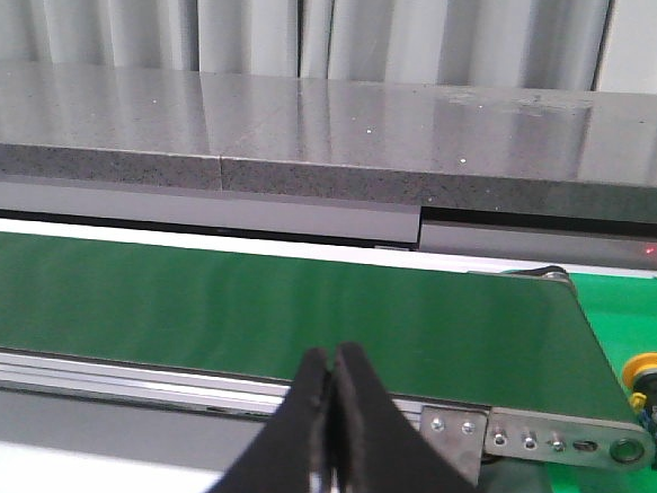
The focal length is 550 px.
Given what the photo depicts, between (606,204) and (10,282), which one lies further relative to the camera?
(606,204)

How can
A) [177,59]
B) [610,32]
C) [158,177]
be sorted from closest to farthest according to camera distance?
1. [158,177]
2. [610,32]
3. [177,59]

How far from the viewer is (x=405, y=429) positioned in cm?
8.1

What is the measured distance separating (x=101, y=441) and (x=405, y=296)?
0.219 metres

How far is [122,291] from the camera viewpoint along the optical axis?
1.272 ft

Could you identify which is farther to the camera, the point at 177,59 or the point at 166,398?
the point at 177,59

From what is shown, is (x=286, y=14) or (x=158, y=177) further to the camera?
(x=286, y=14)

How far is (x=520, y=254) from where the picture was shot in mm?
615

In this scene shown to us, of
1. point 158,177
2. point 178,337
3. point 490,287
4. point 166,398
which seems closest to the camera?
point 166,398

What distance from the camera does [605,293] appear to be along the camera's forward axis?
1.642 feet

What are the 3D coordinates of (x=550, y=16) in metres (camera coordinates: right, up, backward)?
(0.433, 0.449, -1.086)

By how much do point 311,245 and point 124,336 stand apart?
31.0cm

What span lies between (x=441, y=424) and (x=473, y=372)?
0.039 metres

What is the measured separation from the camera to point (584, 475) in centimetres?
34.0

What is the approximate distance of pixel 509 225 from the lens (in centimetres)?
61.0

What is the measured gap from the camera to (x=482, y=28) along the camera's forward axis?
3.692ft

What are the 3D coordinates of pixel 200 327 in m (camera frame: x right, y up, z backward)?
(-0.081, -0.051, -0.350)

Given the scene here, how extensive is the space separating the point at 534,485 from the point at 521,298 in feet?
0.396

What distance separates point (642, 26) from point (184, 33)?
90.2 cm

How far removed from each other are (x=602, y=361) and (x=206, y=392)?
23.0 cm

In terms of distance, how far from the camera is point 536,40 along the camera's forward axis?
110.1 centimetres

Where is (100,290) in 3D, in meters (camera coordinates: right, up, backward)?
(-0.158, -0.030, -0.388)

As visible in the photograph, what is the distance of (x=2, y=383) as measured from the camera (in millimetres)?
337
